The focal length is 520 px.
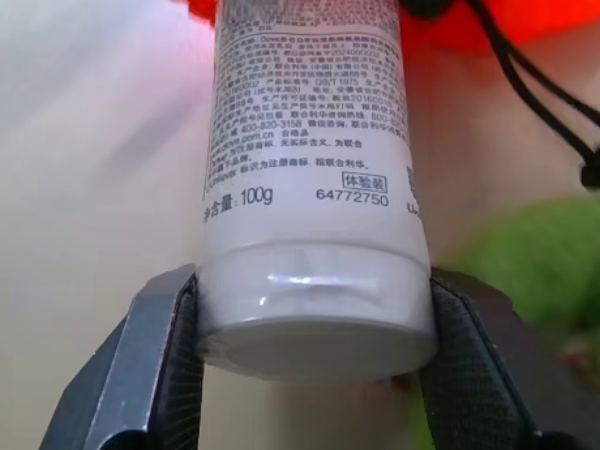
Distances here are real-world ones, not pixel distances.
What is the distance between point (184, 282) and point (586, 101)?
0.353 feet

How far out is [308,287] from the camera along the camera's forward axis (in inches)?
3.05

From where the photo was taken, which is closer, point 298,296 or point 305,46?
point 298,296

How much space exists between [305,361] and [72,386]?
0.040m

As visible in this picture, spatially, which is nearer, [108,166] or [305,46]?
[305,46]

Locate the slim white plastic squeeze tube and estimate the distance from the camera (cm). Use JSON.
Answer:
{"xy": [308, 187], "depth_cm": 8.9}

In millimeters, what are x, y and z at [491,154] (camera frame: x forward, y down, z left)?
(128, -17, -46)

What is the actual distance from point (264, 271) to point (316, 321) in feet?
0.038

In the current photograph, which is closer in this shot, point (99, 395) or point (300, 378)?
point (99, 395)

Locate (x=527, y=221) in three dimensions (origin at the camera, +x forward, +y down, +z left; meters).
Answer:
(0.098, -0.001, -0.042)

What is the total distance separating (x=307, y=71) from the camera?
10.6 centimetres

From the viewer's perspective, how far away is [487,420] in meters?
0.066

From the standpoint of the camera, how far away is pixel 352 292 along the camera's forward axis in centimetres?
7.8

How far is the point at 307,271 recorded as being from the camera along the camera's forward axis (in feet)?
0.260

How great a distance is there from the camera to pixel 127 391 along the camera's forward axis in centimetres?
6.1

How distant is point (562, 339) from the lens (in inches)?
3.89

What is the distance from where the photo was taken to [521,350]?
2.69 inches

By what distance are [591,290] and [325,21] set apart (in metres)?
0.075
